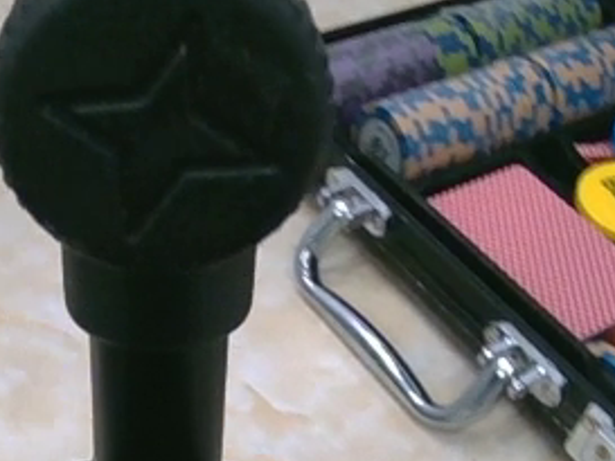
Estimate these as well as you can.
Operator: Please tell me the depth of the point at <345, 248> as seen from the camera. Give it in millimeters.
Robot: Maybe 423 millimeters.
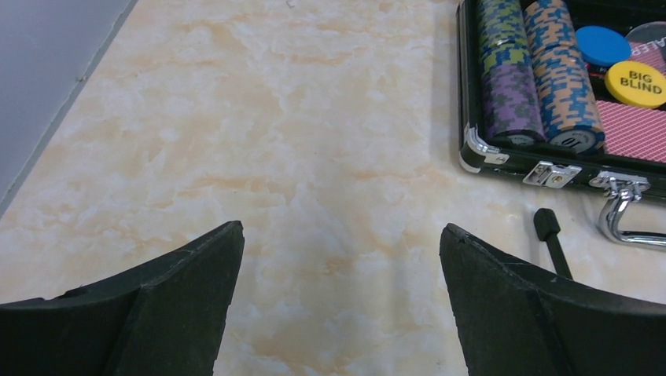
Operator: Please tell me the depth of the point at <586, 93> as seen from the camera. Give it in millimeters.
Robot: Maybe 241 millimeters.
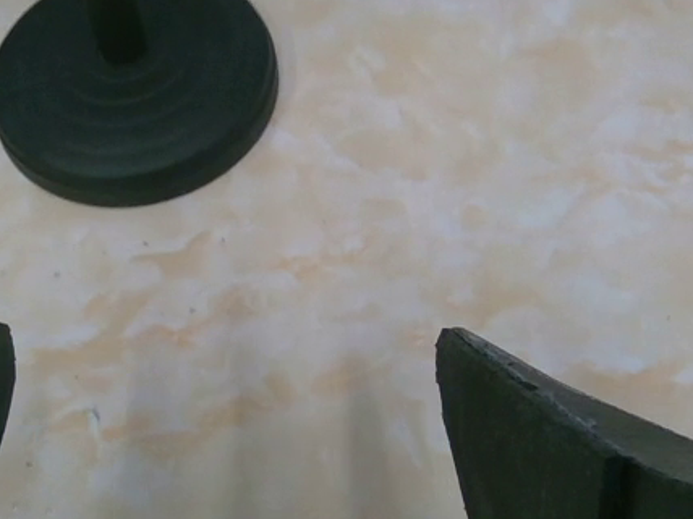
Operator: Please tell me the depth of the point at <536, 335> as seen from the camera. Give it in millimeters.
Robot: Maybe 226 millimeters.
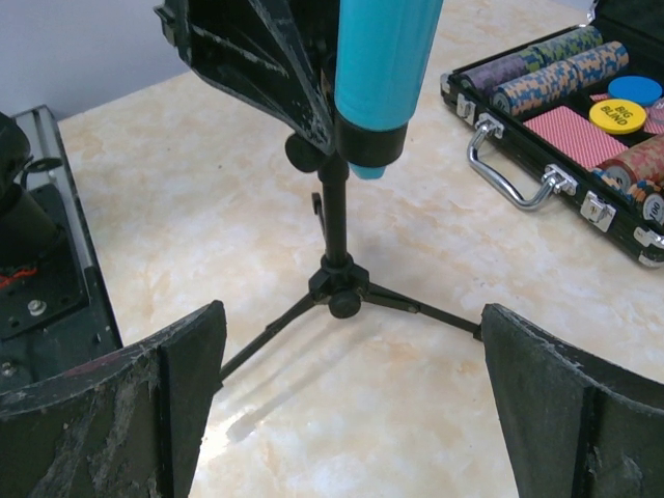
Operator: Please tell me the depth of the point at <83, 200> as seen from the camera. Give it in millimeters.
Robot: Maybe 506 millimeters.
